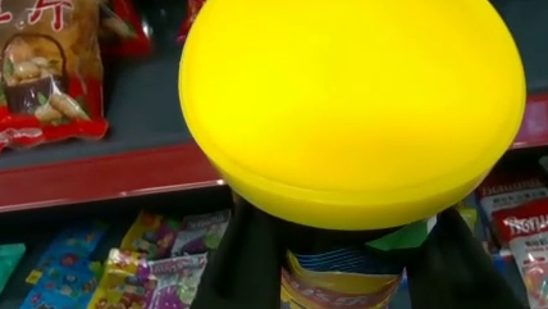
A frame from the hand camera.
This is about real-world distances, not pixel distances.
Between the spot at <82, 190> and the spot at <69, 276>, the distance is 19.5 in.
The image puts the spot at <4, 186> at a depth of 15.7 in.
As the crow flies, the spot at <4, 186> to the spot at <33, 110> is 3.0 in.
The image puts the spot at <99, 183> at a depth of 14.7 in.
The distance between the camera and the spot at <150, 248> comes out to 31.2 in.
